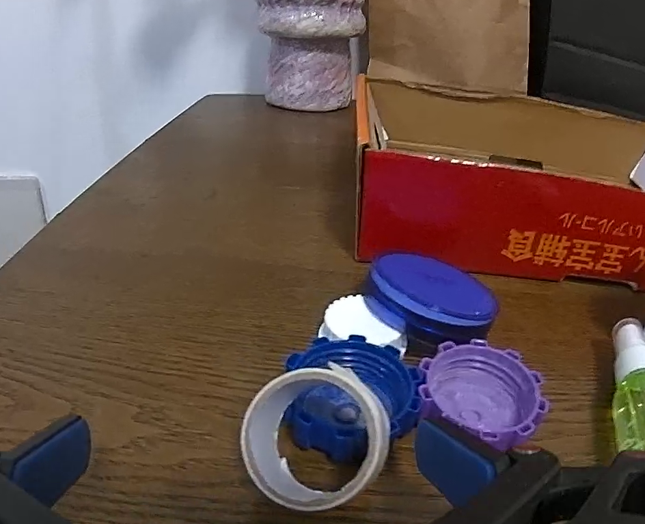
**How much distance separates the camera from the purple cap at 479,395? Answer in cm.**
approximately 18.7 centimeters

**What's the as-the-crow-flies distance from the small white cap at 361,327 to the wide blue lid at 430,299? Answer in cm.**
approximately 3.3 centimeters

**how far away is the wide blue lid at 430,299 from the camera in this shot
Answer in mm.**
approximately 224 millimeters

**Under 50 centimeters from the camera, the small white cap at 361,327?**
yep

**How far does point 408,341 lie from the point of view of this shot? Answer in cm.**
approximately 23.1 centimeters

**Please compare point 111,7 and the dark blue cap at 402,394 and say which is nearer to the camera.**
the dark blue cap at 402,394

